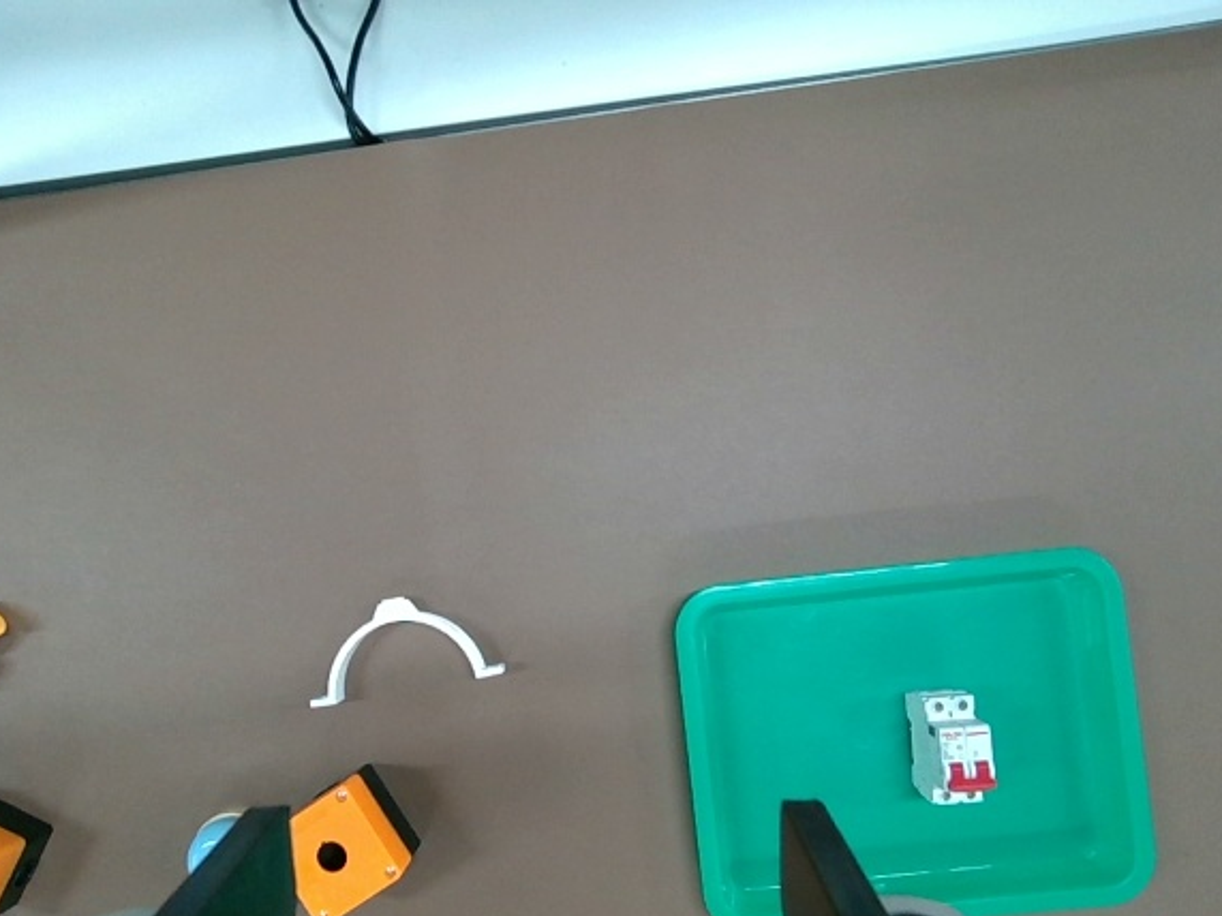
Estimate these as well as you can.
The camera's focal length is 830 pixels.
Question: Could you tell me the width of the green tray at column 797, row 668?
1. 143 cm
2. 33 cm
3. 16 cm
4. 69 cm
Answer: 2.

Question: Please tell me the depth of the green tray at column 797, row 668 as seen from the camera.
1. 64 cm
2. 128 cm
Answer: 1.

